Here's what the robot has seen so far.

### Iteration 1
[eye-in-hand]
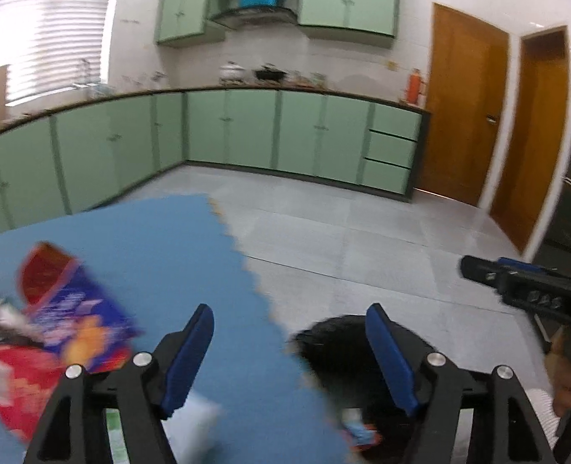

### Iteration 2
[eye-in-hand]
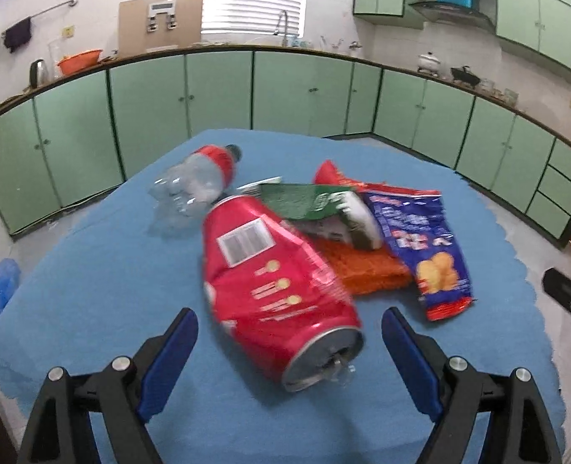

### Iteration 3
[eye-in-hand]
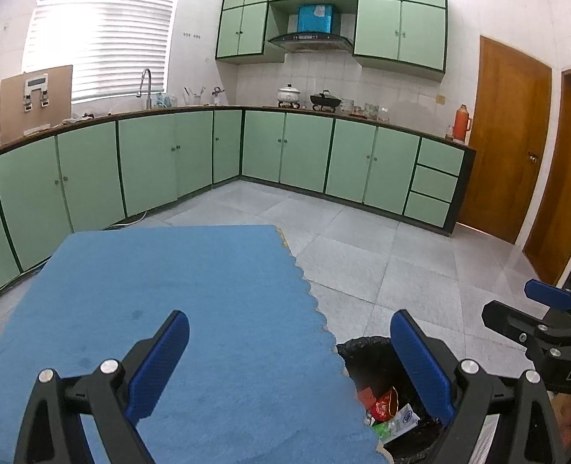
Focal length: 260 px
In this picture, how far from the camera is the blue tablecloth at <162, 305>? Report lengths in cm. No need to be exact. About 34 centimeters.
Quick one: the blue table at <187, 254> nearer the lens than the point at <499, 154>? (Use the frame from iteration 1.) Yep
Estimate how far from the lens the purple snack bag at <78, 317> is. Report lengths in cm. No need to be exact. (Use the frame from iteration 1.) 14 centimeters, roughly.
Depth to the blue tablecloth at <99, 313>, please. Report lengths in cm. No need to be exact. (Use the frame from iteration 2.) The camera is 16 centimeters from the blue tablecloth at <99, 313>.
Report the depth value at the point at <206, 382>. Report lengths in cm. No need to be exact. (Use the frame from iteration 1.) Roughly 15 centimeters.
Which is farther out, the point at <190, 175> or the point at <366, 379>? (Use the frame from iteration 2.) The point at <190, 175> is deeper.
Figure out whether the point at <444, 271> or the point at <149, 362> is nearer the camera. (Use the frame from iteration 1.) The point at <149, 362>.
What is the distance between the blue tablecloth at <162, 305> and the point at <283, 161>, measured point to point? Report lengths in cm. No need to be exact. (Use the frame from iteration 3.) I get 212 centimeters.
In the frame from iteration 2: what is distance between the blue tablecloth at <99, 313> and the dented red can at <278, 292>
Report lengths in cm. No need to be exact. About 16 centimeters apart.
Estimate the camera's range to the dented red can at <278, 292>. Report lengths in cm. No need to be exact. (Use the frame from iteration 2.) Around 12 centimeters.
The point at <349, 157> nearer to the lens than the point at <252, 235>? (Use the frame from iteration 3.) Nope
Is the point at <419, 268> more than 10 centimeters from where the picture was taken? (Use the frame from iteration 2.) Yep
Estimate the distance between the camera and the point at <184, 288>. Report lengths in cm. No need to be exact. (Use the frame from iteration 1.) The point at <184, 288> sits about 23 centimeters away.
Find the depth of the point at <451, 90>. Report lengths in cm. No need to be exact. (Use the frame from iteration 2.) Maybe 151 centimeters.
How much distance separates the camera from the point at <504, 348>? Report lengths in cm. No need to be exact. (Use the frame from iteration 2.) Roughly 14 centimeters from the viewpoint.
